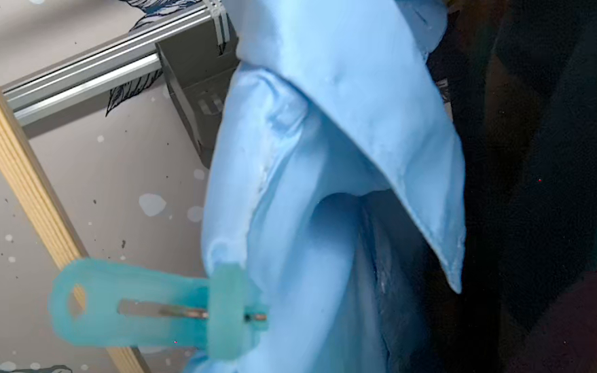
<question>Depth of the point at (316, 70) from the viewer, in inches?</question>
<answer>5.0 inches.</answer>
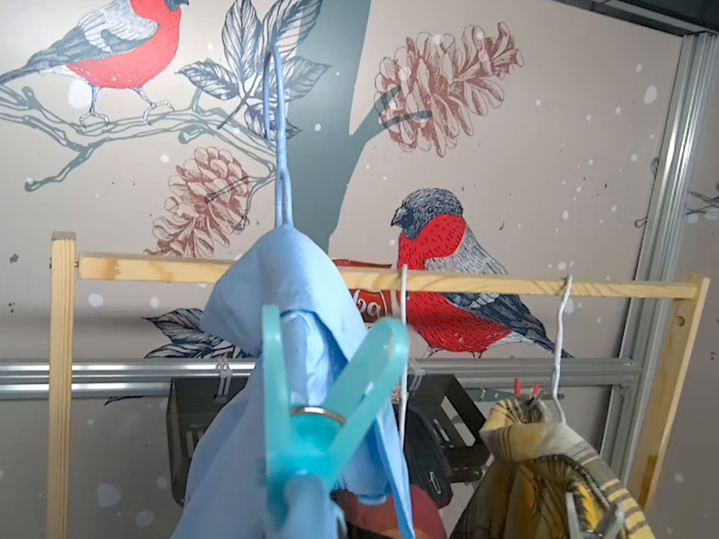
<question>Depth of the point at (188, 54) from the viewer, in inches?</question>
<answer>22.7 inches.</answer>
